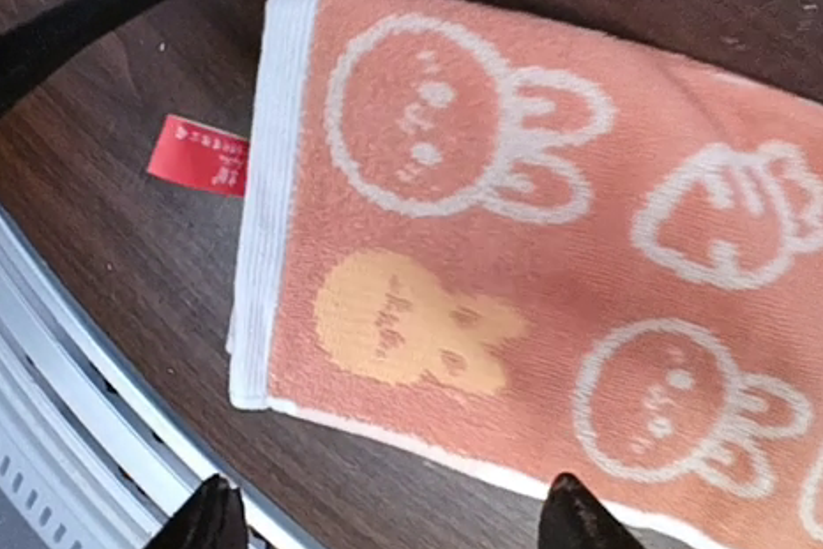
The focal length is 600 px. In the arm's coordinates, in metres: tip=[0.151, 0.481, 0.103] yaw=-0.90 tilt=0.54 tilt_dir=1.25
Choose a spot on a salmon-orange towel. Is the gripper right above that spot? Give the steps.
Salmon-orange towel: pixel (544, 248)
Where the gripper would land: (467, 393)
Offset right in the picture ≈ 0.021 m
Offset up in the picture ≈ 0.041 m
Picture right, in the arm's axes = (cos(yaw), sin(yaw)) = (cos(-0.90), sin(-0.90)) = (0.622, -0.783)
Picture up, in the arm's axes = (-sin(yaw), cos(yaw)) = (0.783, 0.622)
Move = offset right * picture right + offset up * picture up = 0.021 * (0.622, -0.783) + 0.041 * (0.783, 0.622) = (0.045, 0.009) m
Goal = tip + move = (0.151, 0.481) + (0.045, 0.009) = (0.196, 0.490) m
Distance to move = sqrt(0.045^2 + 0.009^2) = 0.046 m
Lined up (within 0.02 m)? 0.046 >= 0.02, so no
